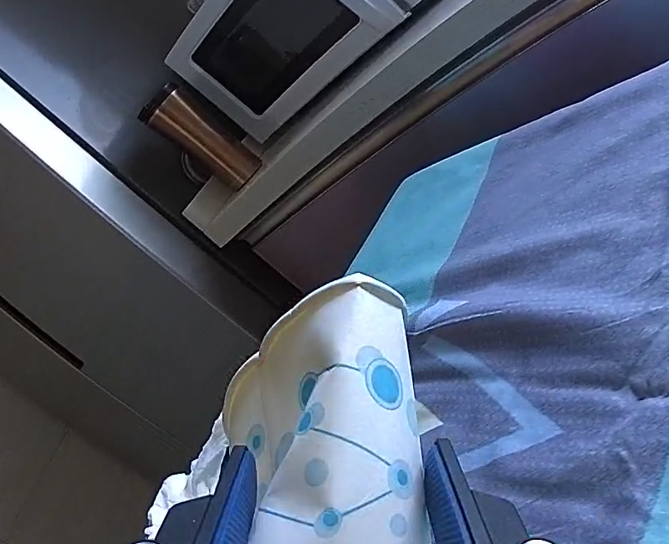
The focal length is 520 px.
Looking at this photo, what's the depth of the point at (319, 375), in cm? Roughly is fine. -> The depth is 12 cm.
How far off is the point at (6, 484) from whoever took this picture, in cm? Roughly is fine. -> Approximately 114 cm.
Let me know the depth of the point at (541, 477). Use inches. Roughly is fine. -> Estimated at 7 in.
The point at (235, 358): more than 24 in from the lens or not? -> Yes.
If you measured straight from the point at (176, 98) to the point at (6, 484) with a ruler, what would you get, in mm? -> Approximately 1161 mm.
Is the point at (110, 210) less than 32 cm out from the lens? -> No.
